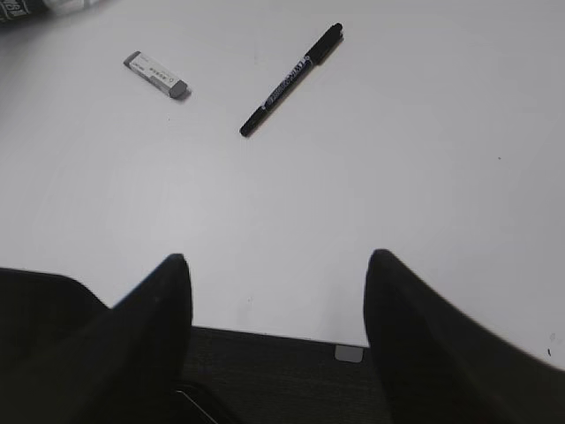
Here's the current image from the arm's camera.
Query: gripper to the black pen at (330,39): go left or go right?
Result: Right.
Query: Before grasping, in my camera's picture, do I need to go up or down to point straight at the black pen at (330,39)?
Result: Up.
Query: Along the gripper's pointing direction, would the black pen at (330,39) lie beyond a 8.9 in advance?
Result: Yes.
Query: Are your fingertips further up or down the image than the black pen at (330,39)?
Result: Down.
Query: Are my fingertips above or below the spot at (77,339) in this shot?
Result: Above.
